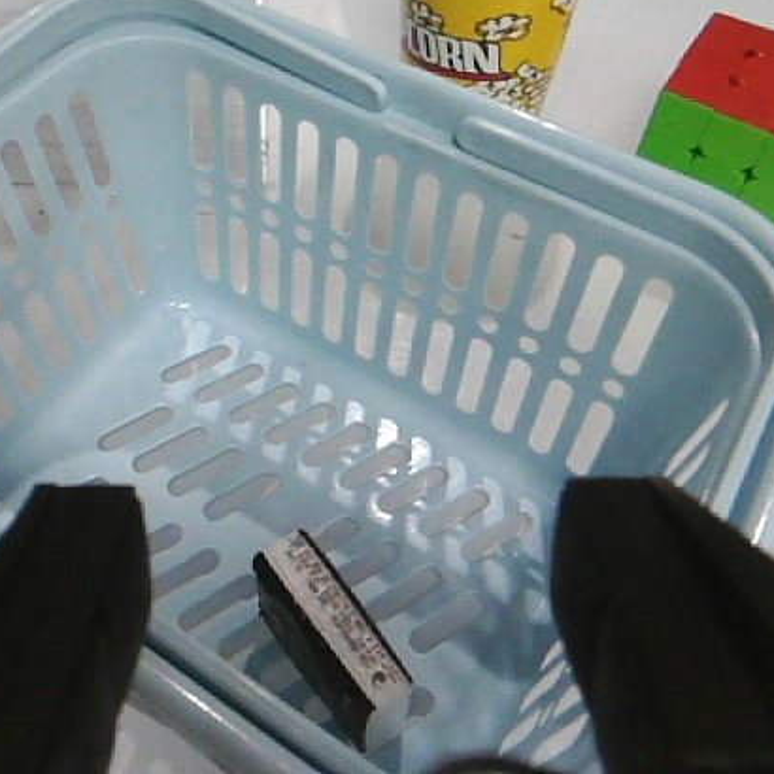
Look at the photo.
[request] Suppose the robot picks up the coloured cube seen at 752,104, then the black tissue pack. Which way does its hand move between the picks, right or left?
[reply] left
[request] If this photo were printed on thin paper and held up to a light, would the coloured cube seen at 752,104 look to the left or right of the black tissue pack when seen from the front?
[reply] right
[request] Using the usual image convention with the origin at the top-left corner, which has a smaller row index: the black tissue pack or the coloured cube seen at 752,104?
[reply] the coloured cube
